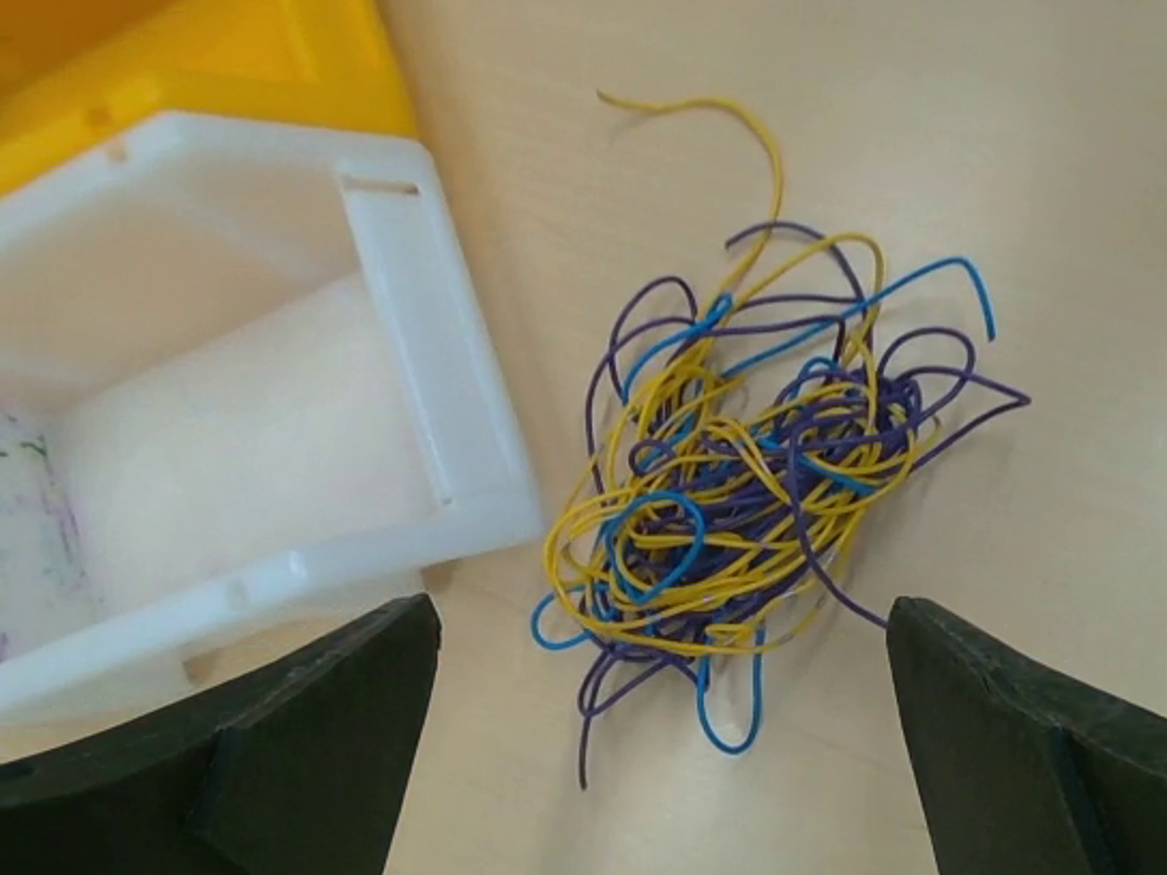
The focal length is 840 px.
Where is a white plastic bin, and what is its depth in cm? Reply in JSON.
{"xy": [260, 421], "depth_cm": 27.1}
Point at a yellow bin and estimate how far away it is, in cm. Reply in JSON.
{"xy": [93, 63], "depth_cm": 29.4}
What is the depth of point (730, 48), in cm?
25.4
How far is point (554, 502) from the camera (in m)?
0.255
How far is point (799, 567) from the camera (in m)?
0.206
